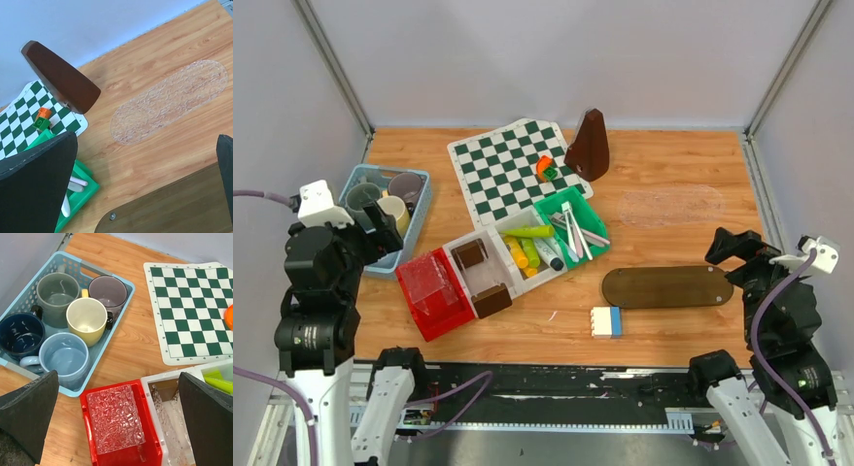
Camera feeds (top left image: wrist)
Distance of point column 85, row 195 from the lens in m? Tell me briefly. Roughly 0.461 m from the viewpoint.
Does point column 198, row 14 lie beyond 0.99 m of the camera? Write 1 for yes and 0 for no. 0
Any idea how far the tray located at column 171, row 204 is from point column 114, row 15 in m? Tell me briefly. Estimated: 0.540 m.
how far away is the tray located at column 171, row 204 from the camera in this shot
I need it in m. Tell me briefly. About 0.382 m from the camera.
